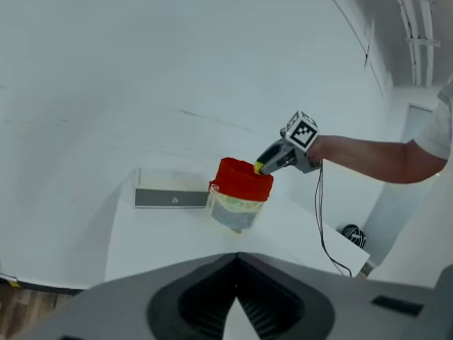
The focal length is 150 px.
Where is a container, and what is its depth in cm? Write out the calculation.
Location: (238, 194)
Opposite edges: (212, 182), (262, 207)
Size in pixels = sqrt((262 - 212)**2 + (207 - 182)**2) = 56 px
Real size ~ 16.7 cm
Distance from the camera = focal length * real size / size in pixels = 150 * 16.7 / 56 = 44.7 cm
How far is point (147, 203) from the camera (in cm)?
41.9
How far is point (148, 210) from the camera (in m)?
0.42
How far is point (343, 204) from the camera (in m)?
1.51
